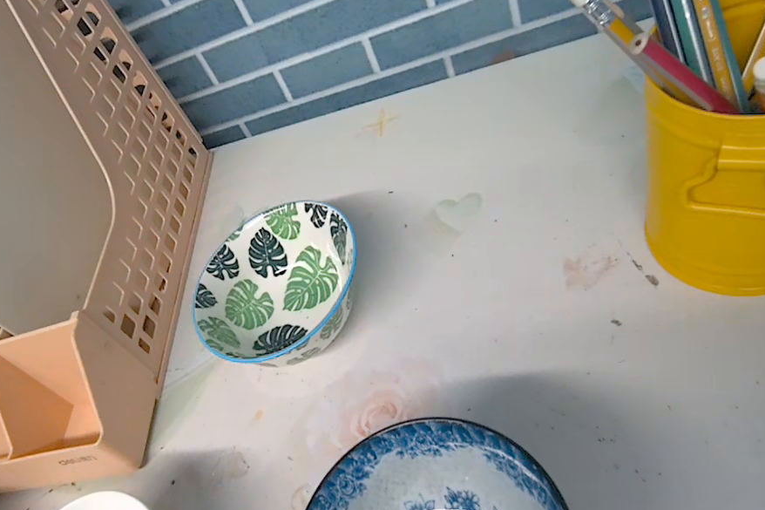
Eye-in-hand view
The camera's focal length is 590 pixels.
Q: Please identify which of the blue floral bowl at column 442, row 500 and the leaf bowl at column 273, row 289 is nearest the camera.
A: The blue floral bowl
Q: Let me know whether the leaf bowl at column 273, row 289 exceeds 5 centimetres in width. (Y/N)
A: Y
